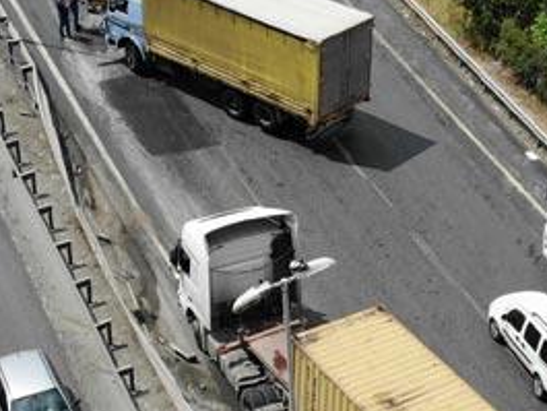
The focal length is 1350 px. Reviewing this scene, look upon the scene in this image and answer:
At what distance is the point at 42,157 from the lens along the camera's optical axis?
43368 mm

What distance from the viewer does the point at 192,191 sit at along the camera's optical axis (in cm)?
4218

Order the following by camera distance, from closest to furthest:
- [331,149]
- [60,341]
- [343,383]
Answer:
[343,383], [60,341], [331,149]

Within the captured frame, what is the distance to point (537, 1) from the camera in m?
49.4

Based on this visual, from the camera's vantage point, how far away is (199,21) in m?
44.8

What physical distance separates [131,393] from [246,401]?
126 inches

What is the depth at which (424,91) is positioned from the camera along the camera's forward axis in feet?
155

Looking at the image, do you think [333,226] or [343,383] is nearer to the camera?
[343,383]

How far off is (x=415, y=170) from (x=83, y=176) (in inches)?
407

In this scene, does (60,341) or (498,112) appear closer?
(60,341)

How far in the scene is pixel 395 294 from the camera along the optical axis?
3782 cm

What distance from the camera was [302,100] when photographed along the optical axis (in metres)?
42.9

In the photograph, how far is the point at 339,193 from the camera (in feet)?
138

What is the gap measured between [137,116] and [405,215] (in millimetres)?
10159

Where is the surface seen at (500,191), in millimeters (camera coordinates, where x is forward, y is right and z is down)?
(42150, 7115, -456)

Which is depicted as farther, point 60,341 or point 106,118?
point 106,118

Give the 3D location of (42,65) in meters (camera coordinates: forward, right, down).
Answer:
(48.20, -7.89, -4.84)

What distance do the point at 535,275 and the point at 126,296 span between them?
11.5 meters

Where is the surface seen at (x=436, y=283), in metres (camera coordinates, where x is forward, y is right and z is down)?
(38.16, 4.60, 2.23)

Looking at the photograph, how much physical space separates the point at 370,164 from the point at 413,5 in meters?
10.4

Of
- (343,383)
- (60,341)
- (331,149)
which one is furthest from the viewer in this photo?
(331,149)

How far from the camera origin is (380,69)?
1910 inches

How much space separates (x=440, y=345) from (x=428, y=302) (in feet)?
6.28
